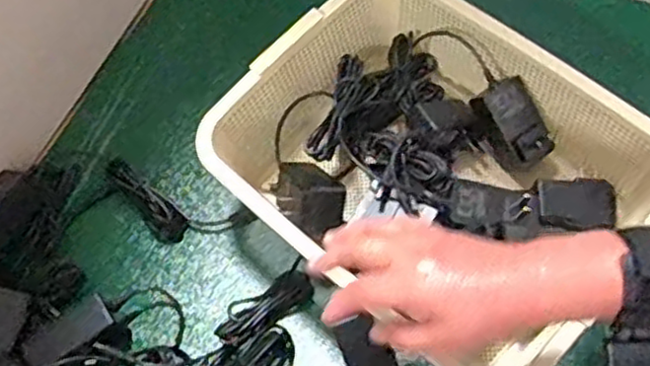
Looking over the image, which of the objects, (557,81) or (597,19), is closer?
(557,81)

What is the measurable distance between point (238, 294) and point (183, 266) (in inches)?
2.31

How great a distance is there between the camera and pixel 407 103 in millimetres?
660

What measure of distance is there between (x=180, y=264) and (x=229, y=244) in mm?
48

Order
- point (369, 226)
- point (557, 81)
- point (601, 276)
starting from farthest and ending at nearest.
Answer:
point (557, 81), point (369, 226), point (601, 276)

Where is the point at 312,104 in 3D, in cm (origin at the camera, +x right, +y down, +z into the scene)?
(-1.2, -7.8, 71.3)

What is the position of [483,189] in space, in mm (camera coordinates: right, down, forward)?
(140, 6, 621)

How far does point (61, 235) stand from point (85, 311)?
8.0 centimetres

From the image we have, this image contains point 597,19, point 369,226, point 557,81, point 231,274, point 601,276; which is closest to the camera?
point 601,276

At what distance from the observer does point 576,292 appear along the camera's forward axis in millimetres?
410

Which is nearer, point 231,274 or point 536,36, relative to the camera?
point 231,274

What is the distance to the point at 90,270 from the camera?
2.205ft

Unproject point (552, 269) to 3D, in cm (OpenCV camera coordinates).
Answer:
(13.5, 5.2, 41.5)

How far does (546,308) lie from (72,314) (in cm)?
42.3

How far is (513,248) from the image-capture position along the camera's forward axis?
17.09 inches

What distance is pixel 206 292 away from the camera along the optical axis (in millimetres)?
672

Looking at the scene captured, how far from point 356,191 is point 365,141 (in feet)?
0.161

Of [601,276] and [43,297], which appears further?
[43,297]

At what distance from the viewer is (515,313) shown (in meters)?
0.416

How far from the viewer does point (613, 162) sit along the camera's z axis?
61.9 centimetres

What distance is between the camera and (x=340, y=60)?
0.696 metres

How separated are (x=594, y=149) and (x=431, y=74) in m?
0.185

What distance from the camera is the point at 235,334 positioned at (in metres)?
0.625
